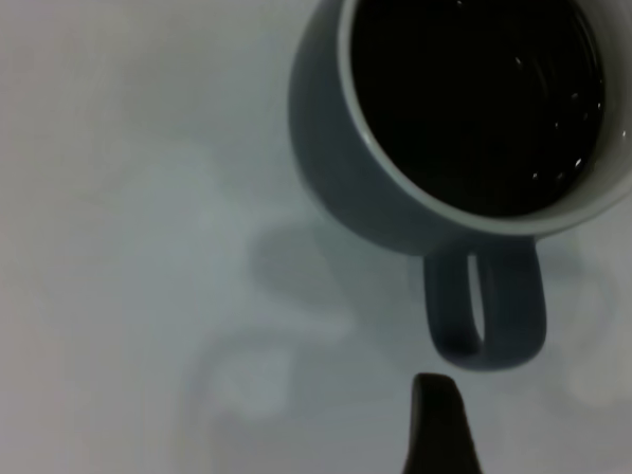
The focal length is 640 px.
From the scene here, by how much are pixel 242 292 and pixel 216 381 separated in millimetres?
34

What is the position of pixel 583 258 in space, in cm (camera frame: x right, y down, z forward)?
(10.5, 0.9, 25.4)

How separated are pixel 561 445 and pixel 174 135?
190 millimetres

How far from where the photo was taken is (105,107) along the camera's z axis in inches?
8.99

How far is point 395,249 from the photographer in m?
0.235

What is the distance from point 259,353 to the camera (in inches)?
9.34

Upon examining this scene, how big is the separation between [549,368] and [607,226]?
0.060 metres

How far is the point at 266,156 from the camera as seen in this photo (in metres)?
0.237

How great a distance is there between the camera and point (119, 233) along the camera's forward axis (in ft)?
0.754

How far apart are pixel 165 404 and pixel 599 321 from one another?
170 mm

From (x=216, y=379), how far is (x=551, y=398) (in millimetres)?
130

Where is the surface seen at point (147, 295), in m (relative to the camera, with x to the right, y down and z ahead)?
(-0.060, 0.021, 0.231)

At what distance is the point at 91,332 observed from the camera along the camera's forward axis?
229mm

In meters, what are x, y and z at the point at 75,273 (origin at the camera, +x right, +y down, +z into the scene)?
(-0.084, 0.013, 0.228)

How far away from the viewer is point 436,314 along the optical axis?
0.240 meters

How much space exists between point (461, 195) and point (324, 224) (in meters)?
0.051

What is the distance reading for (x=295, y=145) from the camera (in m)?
0.236

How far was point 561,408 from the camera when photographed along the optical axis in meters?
0.254
